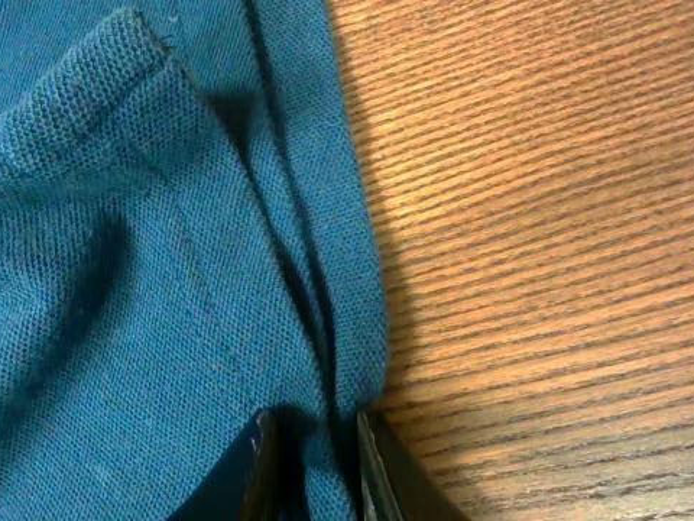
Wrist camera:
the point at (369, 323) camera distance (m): 0.098
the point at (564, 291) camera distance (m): 0.097
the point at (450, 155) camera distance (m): 0.103
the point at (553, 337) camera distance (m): 0.096
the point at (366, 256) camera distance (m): 0.101
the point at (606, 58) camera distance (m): 0.100
